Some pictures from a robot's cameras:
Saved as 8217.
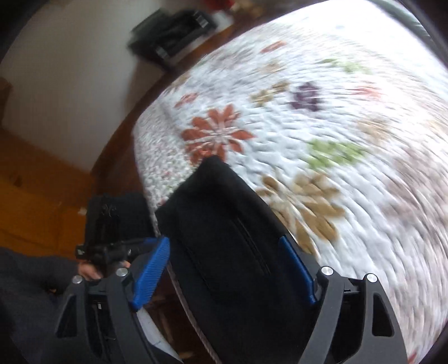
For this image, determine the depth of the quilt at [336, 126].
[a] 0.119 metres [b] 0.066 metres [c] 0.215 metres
c

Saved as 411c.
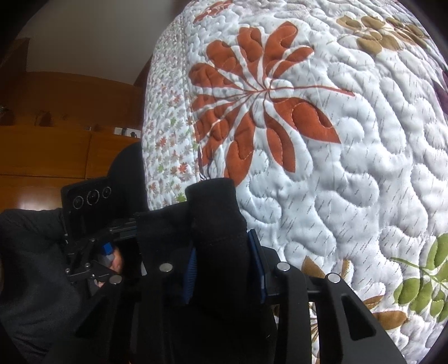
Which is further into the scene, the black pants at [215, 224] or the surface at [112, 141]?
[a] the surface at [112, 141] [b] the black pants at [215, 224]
a

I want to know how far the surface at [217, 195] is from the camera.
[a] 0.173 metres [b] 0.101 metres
b

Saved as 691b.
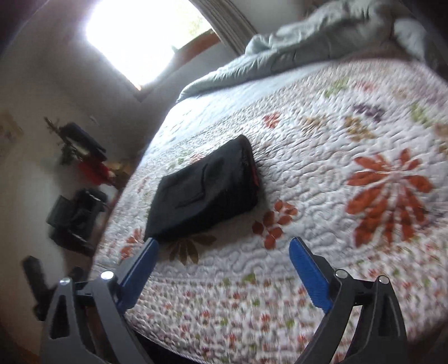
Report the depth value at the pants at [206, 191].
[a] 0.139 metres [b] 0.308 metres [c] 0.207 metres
b

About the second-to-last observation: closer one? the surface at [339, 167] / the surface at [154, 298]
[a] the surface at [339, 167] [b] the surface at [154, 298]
b

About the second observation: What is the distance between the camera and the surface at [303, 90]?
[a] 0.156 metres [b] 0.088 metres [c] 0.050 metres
b

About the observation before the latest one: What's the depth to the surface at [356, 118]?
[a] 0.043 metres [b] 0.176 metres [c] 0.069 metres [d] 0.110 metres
c

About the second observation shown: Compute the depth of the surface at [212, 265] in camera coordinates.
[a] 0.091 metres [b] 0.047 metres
a

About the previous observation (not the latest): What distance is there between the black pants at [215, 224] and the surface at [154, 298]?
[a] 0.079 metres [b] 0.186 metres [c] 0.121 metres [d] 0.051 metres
d

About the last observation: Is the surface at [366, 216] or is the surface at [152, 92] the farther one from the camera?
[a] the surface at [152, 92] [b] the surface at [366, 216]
a

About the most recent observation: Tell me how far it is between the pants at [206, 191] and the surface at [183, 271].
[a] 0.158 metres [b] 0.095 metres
a

